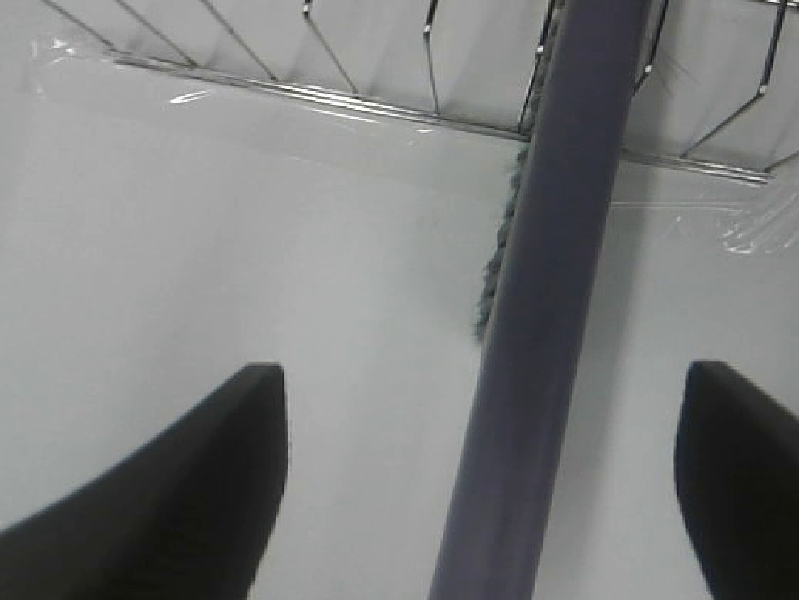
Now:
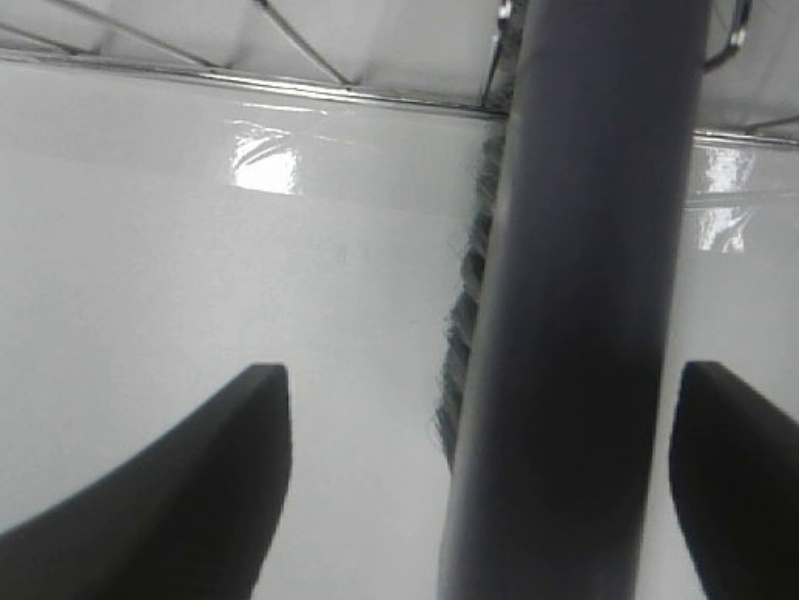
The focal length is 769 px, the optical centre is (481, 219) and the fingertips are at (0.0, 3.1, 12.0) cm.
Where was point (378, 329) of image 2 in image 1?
[440, 272]
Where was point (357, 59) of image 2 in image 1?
[443, 98]
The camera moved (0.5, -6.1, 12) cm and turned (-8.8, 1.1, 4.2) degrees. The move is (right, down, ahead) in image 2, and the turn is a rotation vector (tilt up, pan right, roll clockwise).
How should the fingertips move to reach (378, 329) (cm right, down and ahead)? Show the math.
Match in image 1: (440, 272)
Lens distortion: small
With the camera's turn undone = (440, 272) rotated by (8.8, -1.1, -4.2) degrees = (425, 157)
Parallax in y = 157 − 329 = -172 px
Pixels from centre = 157 − 219 = -62 px
Depth = (focal length × move down − pixels from centre × move ahead) / parallax = (769 × (-6.1) − (-62) × 12) / (-172) = (-4690.9 − (-744)) / (-172) = -3946.9 / (-172) = 22.9 cm
Right of the camera = (x − centre x) × depth / focal length = (378 − 481) × 22.9 / 769 = -3.1 cm
Down from the camera = (y − centre y) × depth / focal length = (329 − 219) × 22.9 / 769 = 3.3 cm
From the fingertips = (right, down, depth) − fingertips = (-3.1, 3.3, 22.9) − (0.0, 3.1, 12.0) = (-3.1, 0.2, 10.9) cm
Between the fingers? no
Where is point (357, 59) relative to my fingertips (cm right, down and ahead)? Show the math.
Match in image 1: (443, 98)
Lens distortion: small
With the camera's turn undone = (443, 98) rotated by (8.8, -1.1, -4.2) degrees = (413, -23)
Parallax in y = -23 − 59 = -82 px
Pixels from centre = -23 − 219 = -242 px
Depth = (focal length × move down − pixels from centre × move ahead) / parallax = (769 × (-6.1) − (-242) × 12) / (-82) = (-4690.9 − (-2904)) / (-82) = -1786.9 / (-82) = 21.8 cm
Right of the camera = (x − centre x) × depth / focal length = (357 − 481) × 21.8 / 769 = -3.5 cm
Down from the camera = (y − centre y) × depth / focal length = (59 − 219) × 21.8 / 769 = -4.5 cm
From the fingertips = (right, down, depth) − fingertips = (-3.5, -4.5, 21.8) − (0.0, 3.1, 12.0) = (-3.5, -7.6, 9.8) cm
Between the fingers? no
